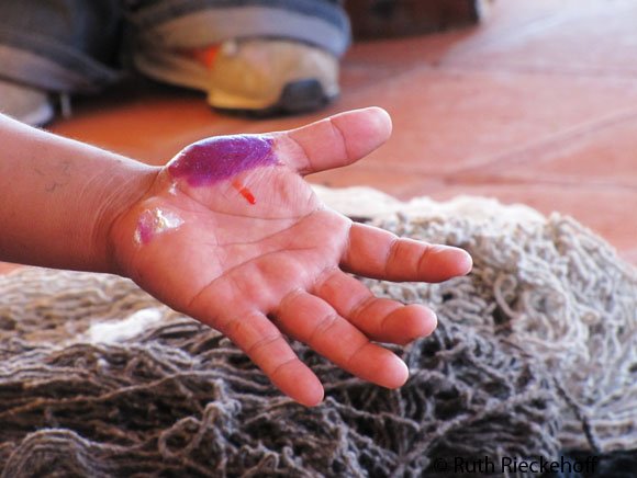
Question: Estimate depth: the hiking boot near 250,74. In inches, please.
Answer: 57.8

